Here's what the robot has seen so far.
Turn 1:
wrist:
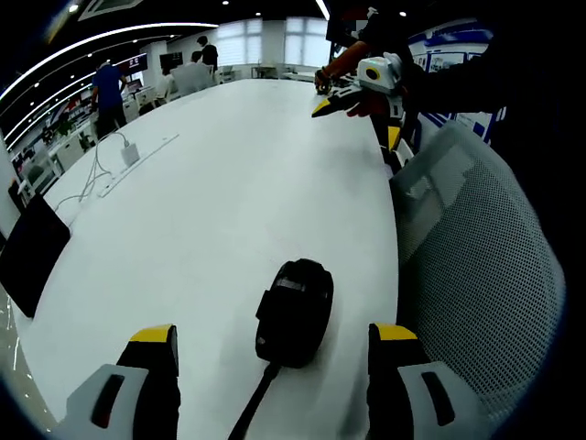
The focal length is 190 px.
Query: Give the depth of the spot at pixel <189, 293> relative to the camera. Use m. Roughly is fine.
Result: Its depth is about 0.19 metres.
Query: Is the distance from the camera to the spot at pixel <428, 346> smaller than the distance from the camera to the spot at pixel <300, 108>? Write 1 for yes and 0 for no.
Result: 1
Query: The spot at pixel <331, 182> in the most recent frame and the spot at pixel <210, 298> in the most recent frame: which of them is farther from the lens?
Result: The spot at pixel <331, 182> in the most recent frame is further.
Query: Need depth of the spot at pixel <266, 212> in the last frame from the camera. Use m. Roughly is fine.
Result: It's 0.28 metres away.
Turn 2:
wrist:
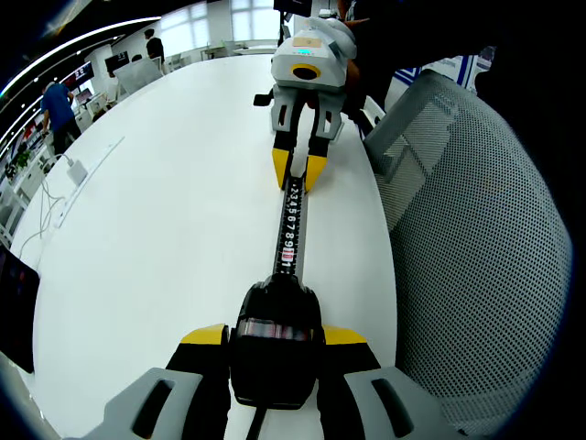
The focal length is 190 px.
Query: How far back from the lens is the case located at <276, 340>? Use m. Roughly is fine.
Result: It's about 0.08 metres away.
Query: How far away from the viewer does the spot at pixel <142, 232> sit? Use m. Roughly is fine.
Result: Depth: 0.20 metres.
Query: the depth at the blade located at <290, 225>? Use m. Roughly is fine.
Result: Close to 0.20 metres.
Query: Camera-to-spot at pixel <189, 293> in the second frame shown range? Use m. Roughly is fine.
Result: Looks like 0.16 metres.
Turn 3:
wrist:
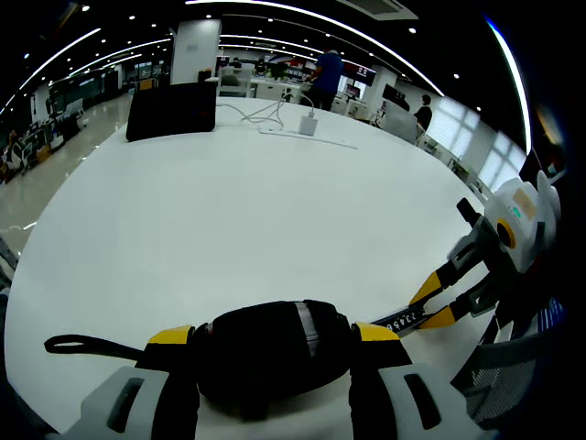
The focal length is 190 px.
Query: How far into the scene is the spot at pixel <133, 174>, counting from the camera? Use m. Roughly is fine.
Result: Its depth is about 0.24 metres.
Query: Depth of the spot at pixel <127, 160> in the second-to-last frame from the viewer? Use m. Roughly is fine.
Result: Approximately 0.28 metres.
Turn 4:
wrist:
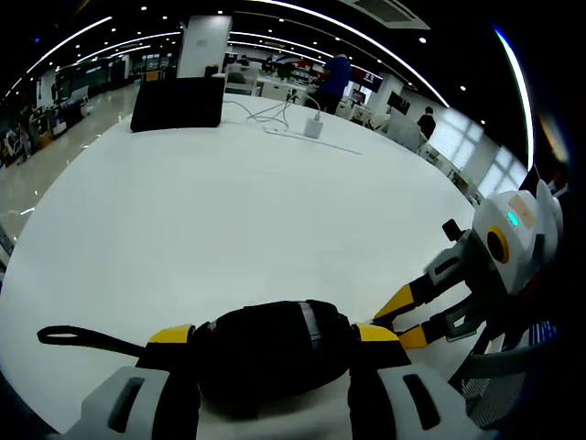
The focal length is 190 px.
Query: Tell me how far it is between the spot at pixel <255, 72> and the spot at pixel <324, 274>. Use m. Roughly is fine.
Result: About 3.11 metres apart.
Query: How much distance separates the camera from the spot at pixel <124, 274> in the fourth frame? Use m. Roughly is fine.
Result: 0.13 metres from the camera.
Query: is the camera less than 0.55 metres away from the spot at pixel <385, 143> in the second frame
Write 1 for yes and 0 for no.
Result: 1
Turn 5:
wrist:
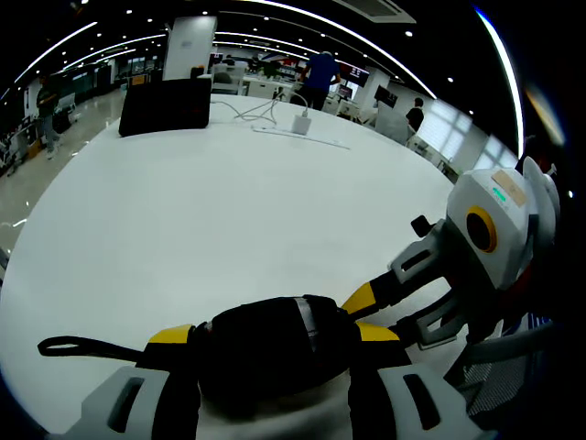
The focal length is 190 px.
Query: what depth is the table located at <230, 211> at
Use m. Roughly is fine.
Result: The camera is 0.22 metres from the table located at <230, 211>.
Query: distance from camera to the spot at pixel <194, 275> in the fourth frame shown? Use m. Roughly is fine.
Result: Close to 0.16 metres.
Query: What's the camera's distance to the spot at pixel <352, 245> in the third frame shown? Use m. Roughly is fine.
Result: Approximately 0.23 metres.
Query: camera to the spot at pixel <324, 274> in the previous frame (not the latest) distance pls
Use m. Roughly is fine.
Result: 0.20 metres from the camera.
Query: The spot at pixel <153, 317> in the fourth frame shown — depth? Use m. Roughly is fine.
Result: It's roughly 0.12 metres from the lens.
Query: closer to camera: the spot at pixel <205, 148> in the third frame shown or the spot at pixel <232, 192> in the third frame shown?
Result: The spot at pixel <232, 192> in the third frame shown.
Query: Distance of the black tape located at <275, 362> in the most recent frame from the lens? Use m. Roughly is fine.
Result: Roughly 0.06 metres.
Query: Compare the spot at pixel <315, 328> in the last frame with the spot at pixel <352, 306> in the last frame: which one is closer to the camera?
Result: the spot at pixel <315, 328> in the last frame
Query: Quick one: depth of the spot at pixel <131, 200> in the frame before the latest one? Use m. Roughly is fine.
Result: Approximately 0.19 metres.
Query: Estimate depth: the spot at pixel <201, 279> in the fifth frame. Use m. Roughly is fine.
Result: I'd say 0.16 metres.
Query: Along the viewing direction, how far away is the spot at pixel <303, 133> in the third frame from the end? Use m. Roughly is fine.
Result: 0.49 metres.
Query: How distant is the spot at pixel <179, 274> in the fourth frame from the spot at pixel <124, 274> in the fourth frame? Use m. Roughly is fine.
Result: About 0.06 metres apart.
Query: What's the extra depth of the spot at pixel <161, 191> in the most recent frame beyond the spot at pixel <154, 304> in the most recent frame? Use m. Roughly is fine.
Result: Roughly 0.09 metres farther from the camera.
